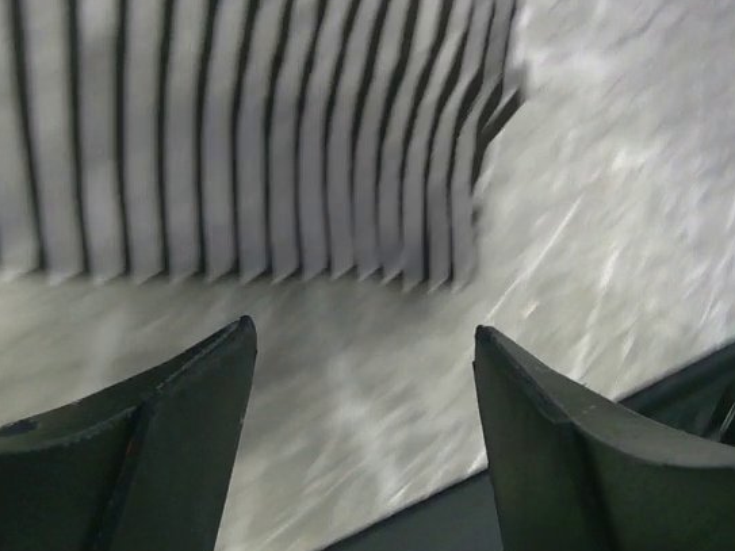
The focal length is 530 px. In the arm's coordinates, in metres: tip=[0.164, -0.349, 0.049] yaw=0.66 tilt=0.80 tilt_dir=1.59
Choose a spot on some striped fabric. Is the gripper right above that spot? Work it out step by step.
Striped fabric: pixel (279, 111)
Going straight down, the gripper lands at: (309, 297)
Gap right in the image ≈ -0.008 m
Gap up in the image ≈ 0.061 m
Image right, in the arm's axes = (cos(yaw), sin(yaw)) = (cos(0.66), sin(0.66)) = (0.790, 0.613)
Image up, in the arm's axes = (-sin(yaw), cos(yaw)) = (-0.613, 0.790)
Move = gap right × image right + gap up × image up = -0.008 × (0.790, 0.613) + 0.061 × (-0.613, 0.790) = (-0.044, 0.043) m
Goal = tip + move = (0.164, -0.349) + (-0.044, 0.043) = (0.120, -0.306) m
Distance to move = √((-0.044)² + 0.043²) = 0.062 m
Lined up (within 0.02 m)? 0.062 ≥ 0.02, so no
